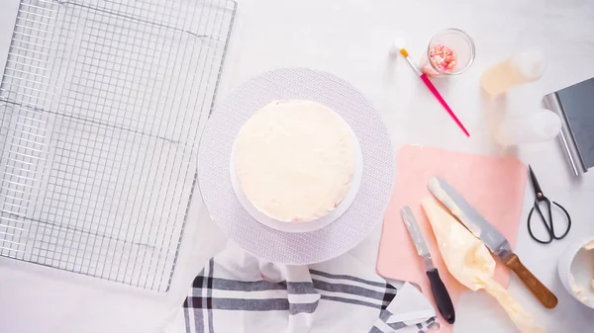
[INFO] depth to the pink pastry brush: 1.4 meters
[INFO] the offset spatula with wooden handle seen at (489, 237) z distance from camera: 1.3 meters
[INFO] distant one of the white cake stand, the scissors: The scissors
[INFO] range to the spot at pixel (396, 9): 1.4 meters
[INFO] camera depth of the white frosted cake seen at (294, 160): 1.0 meters
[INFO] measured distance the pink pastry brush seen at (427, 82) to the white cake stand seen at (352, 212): 0.3 meters
